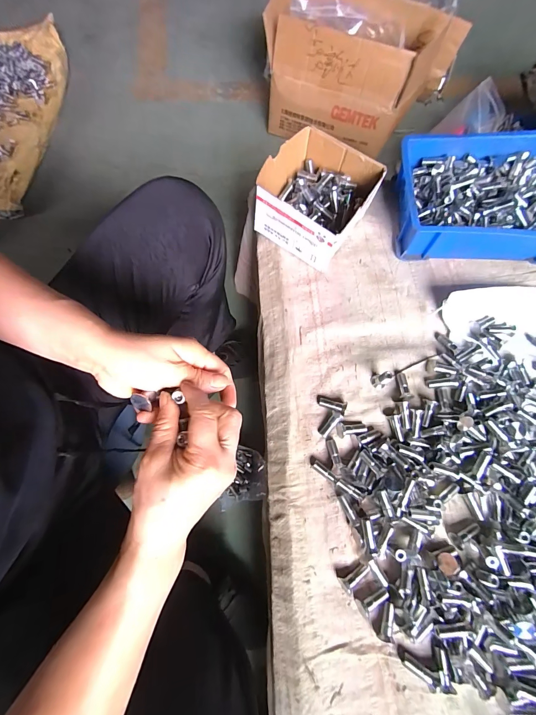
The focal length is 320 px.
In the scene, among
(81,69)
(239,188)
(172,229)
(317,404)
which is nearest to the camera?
(172,229)

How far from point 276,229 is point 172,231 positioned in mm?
156

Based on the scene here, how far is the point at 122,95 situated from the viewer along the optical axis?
1.12 metres

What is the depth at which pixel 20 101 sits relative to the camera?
991 mm

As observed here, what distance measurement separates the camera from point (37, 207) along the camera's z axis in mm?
868

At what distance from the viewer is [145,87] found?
1.13m

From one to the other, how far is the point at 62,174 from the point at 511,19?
1895 millimetres

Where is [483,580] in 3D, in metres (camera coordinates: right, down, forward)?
(0.236, 0.243, 0.347)

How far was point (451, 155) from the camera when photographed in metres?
0.49

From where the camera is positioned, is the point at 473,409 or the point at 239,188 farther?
the point at 239,188

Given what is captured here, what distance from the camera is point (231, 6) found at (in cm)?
123.1

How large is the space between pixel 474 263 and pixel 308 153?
314 millimetres

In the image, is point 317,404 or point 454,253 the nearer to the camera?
point 317,404

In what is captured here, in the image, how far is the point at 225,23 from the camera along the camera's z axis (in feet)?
4.03

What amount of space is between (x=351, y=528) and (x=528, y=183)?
562 mm

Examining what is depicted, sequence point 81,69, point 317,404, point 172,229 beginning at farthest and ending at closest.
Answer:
point 81,69
point 317,404
point 172,229

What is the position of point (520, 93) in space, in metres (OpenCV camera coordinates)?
(0.940, -0.981, 1.178)

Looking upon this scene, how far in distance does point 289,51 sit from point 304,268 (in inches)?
28.18

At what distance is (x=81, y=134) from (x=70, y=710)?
1.26 metres

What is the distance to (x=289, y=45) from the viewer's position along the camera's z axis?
79.4cm

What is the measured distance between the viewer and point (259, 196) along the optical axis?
0.43m

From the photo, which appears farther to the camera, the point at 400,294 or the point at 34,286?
the point at 400,294

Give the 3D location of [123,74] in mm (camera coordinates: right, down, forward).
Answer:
(-522, -1023, 1147)
